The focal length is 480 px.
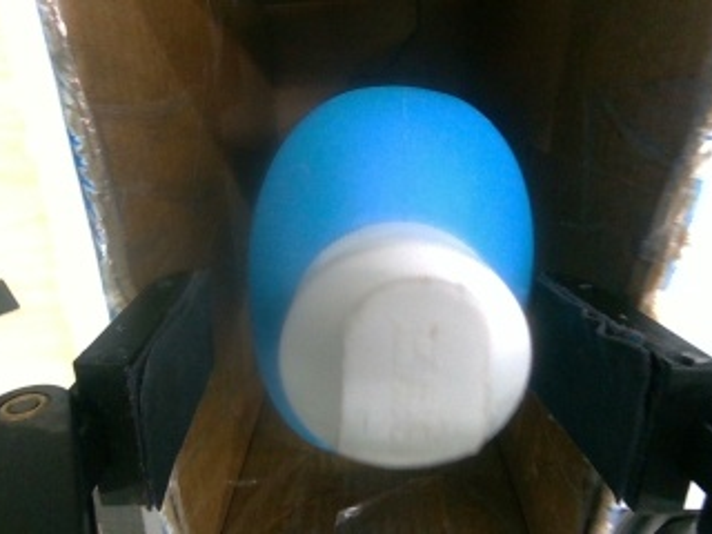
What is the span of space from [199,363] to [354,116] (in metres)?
0.052

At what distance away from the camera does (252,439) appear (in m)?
0.172

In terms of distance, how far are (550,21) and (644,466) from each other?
0.112 meters

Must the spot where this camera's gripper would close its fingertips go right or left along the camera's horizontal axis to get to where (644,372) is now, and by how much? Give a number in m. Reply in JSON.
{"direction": "right", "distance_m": 0.039}

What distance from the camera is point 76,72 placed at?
0.074 metres

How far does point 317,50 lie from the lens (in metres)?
0.222

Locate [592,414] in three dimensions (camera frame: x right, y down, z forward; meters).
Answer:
(0.038, 0.024, 0.080)

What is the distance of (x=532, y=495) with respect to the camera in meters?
0.135

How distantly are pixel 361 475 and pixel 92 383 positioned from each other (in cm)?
11.6

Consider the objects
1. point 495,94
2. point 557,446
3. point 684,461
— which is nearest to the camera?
point 684,461

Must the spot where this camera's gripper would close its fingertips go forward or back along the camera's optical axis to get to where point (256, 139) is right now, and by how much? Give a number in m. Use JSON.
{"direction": "forward", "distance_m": 0.073}

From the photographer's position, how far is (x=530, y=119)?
145mm

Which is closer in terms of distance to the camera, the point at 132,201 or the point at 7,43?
the point at 132,201

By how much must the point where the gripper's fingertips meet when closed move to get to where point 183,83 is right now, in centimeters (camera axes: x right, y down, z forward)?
(-4.3, -5.3, 0.1)

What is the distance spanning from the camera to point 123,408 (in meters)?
0.063

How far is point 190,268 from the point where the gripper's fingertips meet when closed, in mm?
43

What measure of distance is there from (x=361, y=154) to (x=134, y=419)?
54mm

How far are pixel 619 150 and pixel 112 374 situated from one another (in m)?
0.097

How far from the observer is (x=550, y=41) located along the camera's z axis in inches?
5.18

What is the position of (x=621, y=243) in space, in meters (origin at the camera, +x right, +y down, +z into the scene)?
(0.049, -0.004, 0.094)

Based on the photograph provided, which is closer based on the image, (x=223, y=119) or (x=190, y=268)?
(x=190, y=268)

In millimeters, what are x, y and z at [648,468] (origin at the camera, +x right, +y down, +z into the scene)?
(41, 29, 71)

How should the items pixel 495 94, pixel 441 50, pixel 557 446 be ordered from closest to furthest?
pixel 557 446, pixel 495 94, pixel 441 50

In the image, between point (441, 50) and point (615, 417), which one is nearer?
point (615, 417)

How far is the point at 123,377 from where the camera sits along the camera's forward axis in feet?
0.200

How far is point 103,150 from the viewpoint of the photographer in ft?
0.266

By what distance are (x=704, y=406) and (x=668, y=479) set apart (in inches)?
0.49
